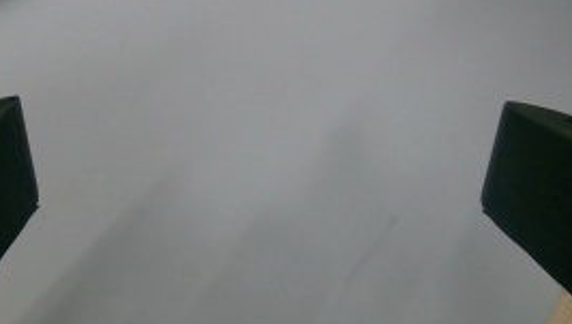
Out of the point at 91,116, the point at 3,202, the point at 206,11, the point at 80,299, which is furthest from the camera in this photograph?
the point at 206,11

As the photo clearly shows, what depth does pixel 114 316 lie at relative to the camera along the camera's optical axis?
11.4 centimetres

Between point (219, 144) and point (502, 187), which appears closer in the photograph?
point (502, 187)

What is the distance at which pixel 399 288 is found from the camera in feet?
0.425

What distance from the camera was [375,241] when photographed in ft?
0.441

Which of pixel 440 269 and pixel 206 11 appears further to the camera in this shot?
pixel 206 11

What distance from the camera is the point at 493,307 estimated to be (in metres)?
0.132

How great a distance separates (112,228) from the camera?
0.404 feet

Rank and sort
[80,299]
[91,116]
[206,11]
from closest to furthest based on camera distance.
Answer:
[80,299], [91,116], [206,11]

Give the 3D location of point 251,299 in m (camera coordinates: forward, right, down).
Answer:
(0.122, -0.009, 0.035)

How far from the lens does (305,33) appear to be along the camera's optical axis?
0.165 metres

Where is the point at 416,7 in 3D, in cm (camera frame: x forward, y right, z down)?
(17.9, 4.9, -5.9)

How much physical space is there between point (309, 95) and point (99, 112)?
0.221 ft

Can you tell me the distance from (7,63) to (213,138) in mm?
73

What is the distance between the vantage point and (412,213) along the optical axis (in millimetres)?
140

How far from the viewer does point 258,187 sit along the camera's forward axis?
13.6 cm

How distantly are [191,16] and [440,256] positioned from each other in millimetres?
111

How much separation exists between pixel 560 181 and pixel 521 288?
72 millimetres

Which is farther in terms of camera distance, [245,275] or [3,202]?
[245,275]

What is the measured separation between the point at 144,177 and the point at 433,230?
0.084 m

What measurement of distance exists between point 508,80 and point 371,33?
0.162 feet

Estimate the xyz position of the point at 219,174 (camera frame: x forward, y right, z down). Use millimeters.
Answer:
(136, -20, 4)

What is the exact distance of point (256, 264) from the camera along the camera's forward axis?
0.126 m
